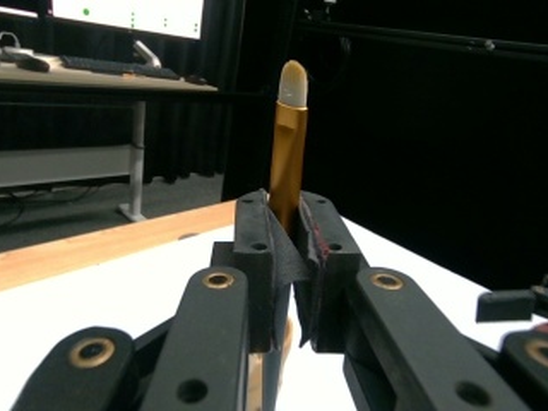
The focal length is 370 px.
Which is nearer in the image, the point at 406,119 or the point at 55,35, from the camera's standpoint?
the point at 406,119

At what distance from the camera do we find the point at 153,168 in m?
2.261

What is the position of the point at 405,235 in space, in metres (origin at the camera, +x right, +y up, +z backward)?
(0.443, -0.102, -1.308)

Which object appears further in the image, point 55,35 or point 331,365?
point 55,35

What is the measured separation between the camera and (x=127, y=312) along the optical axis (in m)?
0.335

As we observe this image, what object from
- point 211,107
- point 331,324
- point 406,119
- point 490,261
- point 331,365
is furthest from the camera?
point 211,107

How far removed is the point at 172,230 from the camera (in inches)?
20.56

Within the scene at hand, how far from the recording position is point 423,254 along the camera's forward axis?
1268mm

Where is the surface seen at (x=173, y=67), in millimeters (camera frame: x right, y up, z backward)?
(-567, 776, -2049)

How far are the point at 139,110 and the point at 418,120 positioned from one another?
1135 mm

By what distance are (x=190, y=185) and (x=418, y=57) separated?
1.658 meters

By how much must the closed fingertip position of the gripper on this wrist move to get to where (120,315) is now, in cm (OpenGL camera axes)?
(-14.1, -9.4, -21.5)

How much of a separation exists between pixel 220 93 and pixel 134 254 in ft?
3.336

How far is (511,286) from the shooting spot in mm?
1100

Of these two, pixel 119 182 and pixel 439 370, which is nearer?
pixel 439 370

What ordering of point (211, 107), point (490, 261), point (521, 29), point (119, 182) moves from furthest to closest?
point (211, 107) > point (119, 182) > point (490, 261) > point (521, 29)

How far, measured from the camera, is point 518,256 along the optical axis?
3.551 feet

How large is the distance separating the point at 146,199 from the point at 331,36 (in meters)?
1.353

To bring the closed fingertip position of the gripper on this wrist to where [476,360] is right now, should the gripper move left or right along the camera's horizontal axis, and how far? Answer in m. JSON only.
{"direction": "right", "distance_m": 0.029}

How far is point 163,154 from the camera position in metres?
2.266

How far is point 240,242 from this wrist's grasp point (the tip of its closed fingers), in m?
0.031

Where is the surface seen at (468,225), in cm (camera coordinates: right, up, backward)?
(57.7, -5.9, -115.7)

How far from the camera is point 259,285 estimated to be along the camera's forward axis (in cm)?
8.0

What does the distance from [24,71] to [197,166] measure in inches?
59.96

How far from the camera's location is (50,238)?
1.573 meters

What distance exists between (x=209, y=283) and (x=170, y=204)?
2.166m

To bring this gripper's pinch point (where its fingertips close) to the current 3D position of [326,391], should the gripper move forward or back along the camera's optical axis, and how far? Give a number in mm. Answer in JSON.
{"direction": "forward", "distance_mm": 192}
